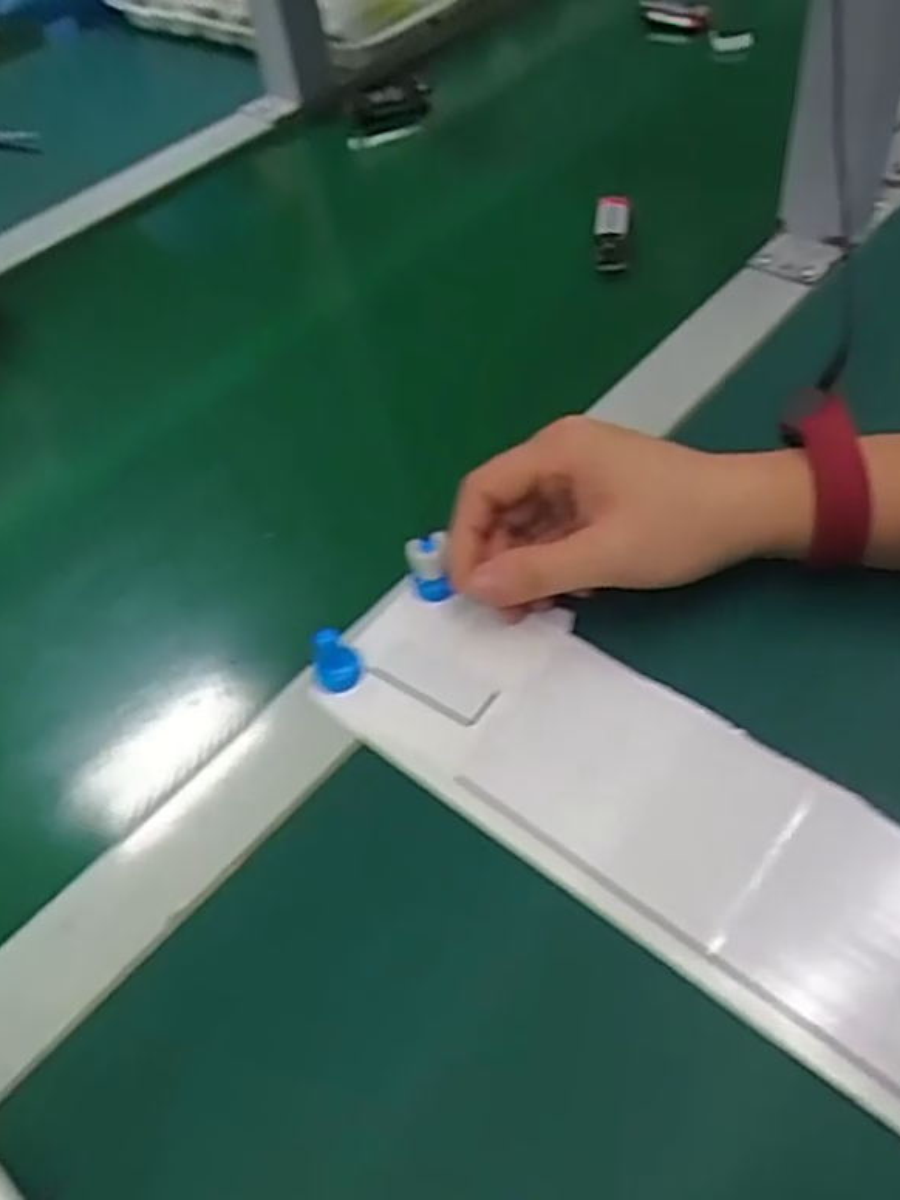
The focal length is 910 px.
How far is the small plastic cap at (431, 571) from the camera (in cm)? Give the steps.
Opposite edges: (423, 535), (433, 602)
Actual span ≈ 2.7 cm
Apparent span = √((433 − 423)² + (602 − 535)²) = 68 px
Distance from the camera = focal length × actual span / apparent span = 910 × 2.7 / 68 = 36.1 cm
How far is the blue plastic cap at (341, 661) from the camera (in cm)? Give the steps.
Opposite edges: (334, 629), (334, 694)
Actual span ≈ 2.5 cm
Apparent span = 694 − 629 = 65 px
Distance from the camera = focal length × actual span / apparent span = 910 × 2.5 / 65 = 35.0 cm
